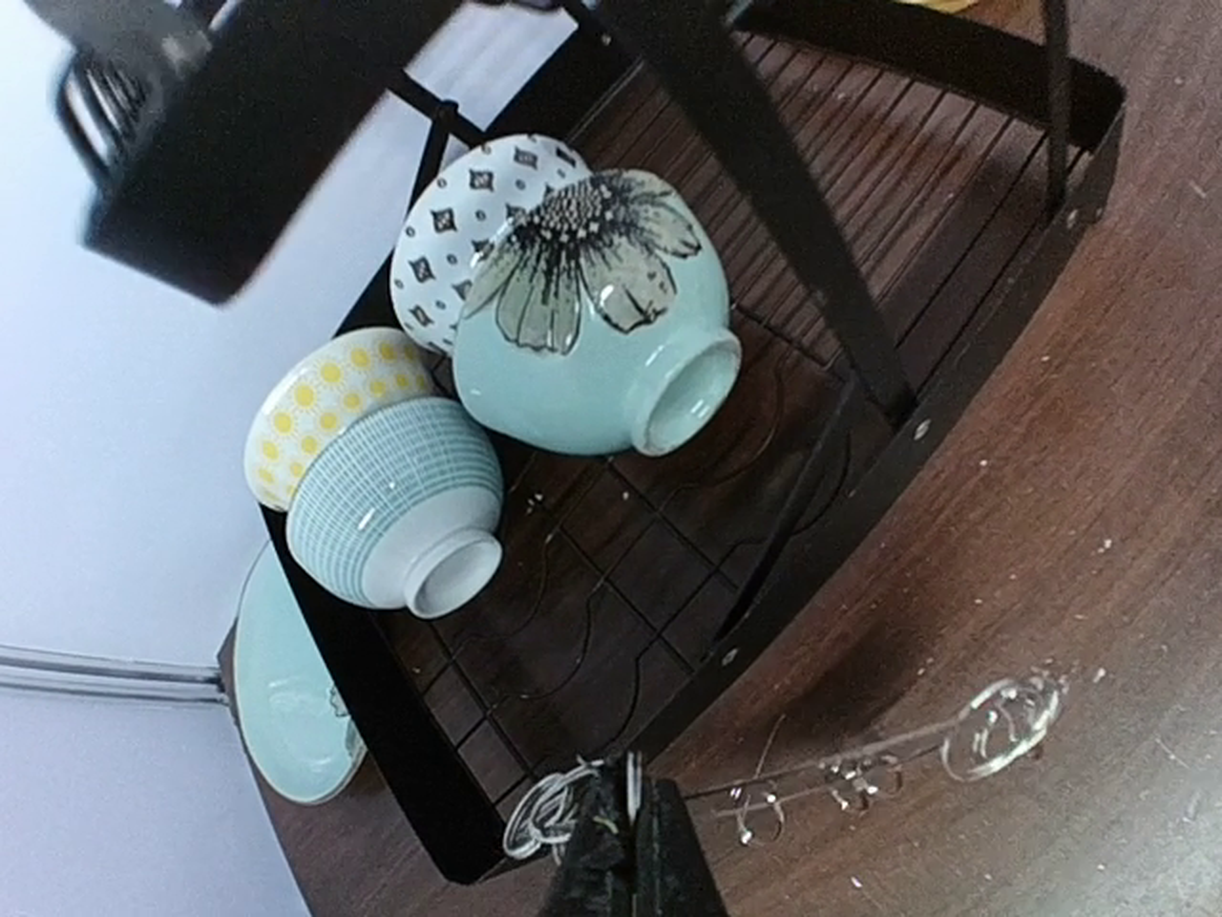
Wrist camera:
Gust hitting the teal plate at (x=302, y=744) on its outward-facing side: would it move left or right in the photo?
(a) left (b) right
b
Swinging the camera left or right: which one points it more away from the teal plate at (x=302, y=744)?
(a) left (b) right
b
